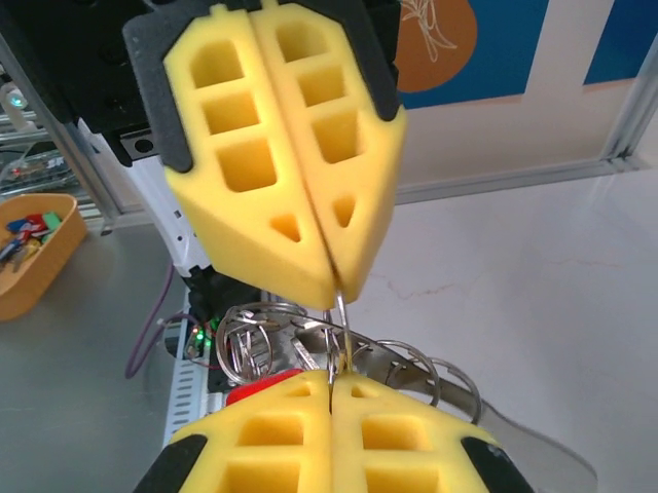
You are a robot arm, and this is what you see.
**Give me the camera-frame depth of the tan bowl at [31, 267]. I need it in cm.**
61.3 cm

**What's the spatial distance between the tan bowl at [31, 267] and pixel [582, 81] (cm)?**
97.5 cm

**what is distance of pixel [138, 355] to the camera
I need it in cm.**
55.9 cm

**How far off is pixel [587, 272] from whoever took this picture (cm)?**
59.2 cm

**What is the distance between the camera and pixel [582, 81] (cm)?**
71.8 cm

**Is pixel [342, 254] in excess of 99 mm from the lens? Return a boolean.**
false

